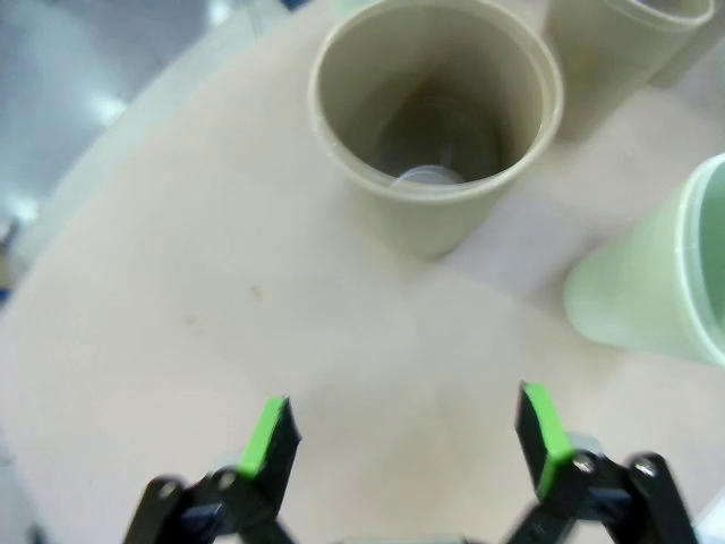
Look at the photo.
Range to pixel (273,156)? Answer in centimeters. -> ~32.2 cm.
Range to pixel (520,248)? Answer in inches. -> ~12.2 in.
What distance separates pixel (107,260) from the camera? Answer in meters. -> ~0.304 m.
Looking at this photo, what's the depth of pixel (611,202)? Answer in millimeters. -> ~321 mm.
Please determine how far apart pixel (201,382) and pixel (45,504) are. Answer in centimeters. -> ~21.4 cm.
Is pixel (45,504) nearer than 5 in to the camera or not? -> No.
